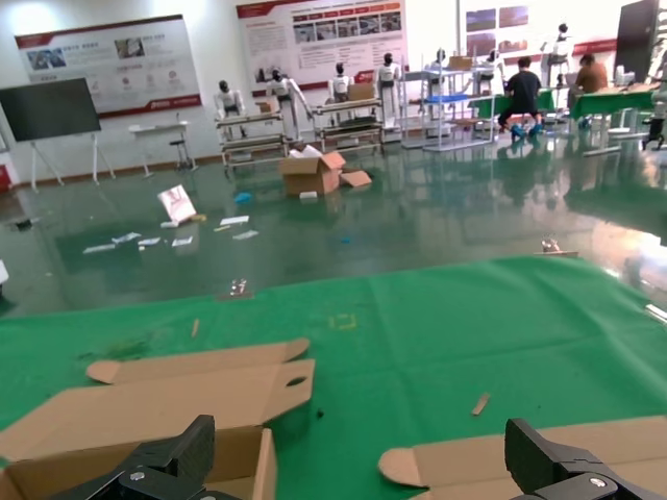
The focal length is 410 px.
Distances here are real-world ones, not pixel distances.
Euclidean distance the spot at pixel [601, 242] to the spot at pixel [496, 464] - 300 centimetres
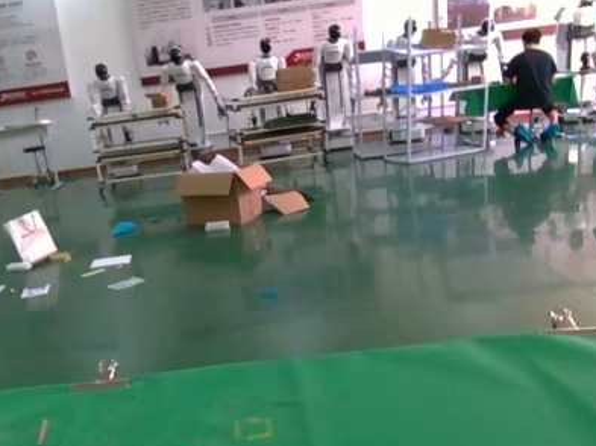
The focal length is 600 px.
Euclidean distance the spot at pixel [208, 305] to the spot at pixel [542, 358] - 273 centimetres
